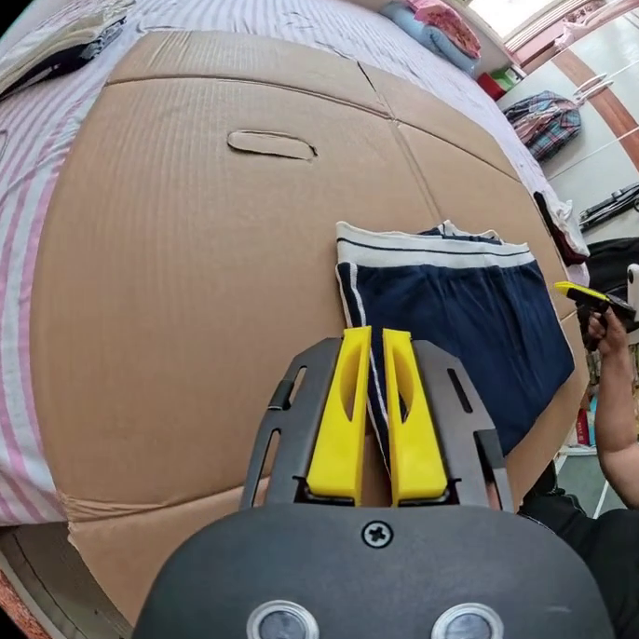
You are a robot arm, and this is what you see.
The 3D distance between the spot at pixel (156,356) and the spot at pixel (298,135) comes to 36.4 cm.
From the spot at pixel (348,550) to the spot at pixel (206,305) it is 23.7 cm.
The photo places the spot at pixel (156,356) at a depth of 21.1 cm.
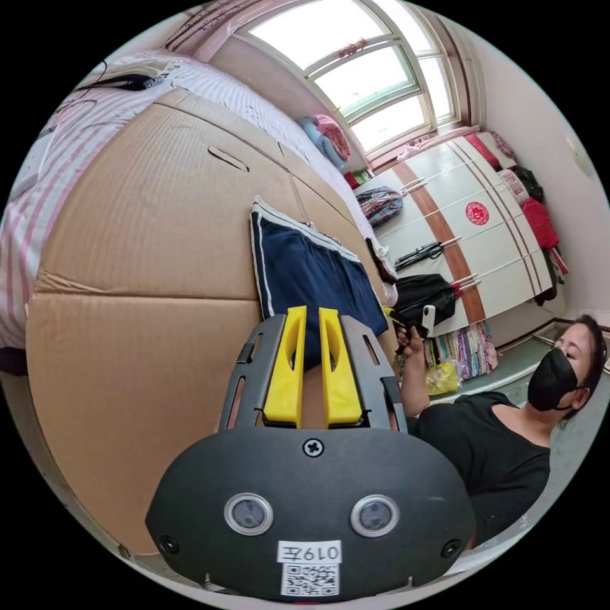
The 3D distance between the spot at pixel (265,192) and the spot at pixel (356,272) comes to 46.0 cm.
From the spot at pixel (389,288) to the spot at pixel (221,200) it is 149.6 cm.
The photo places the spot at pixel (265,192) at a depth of 42.1 cm.
